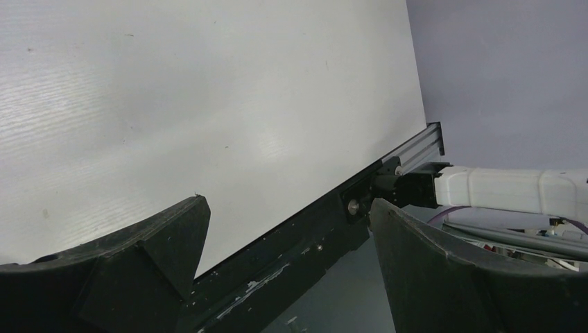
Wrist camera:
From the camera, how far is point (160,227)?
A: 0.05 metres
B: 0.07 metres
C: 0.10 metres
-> C
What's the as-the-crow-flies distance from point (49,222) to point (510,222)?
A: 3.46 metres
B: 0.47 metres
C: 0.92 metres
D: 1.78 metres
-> C
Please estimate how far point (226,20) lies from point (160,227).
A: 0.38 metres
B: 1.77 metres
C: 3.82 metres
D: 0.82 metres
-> A
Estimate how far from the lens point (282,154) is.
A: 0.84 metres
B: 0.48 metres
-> B
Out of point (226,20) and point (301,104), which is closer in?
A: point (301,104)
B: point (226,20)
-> B
